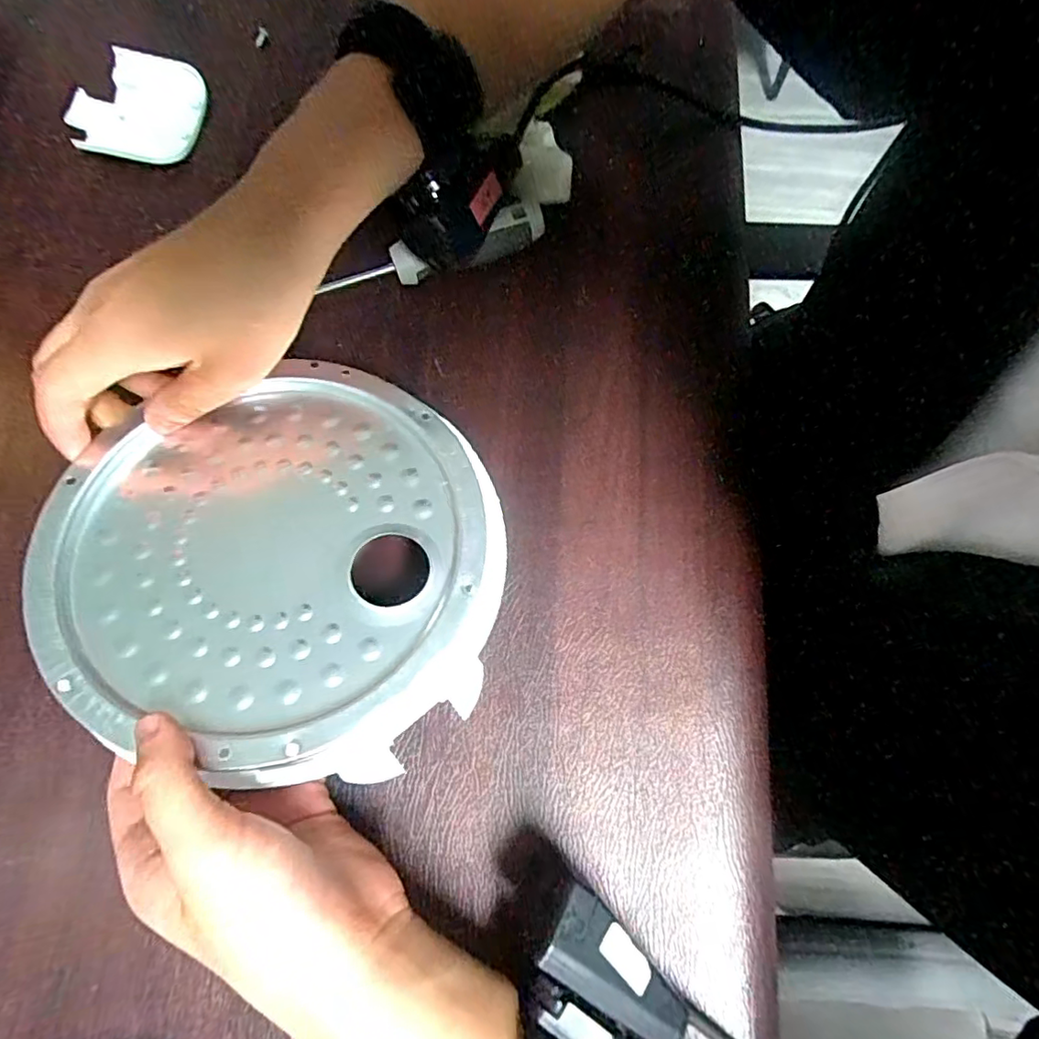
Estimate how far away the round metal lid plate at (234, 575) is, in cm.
26.5
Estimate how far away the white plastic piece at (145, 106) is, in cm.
38.3
